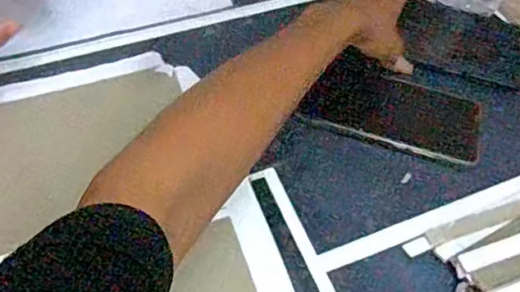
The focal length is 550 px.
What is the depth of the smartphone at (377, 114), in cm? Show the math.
Edges: (310, 89), (478, 154)
Physical span across the line of sight ≈ 17.6 cm
Span in pixels = √((478 − 310)² + (154 − 89)²) = 180 px
Distance from the camera = focal length × physical span ÷ span in pixels = 550 × 17.6 ÷ 180 = 53.8 cm
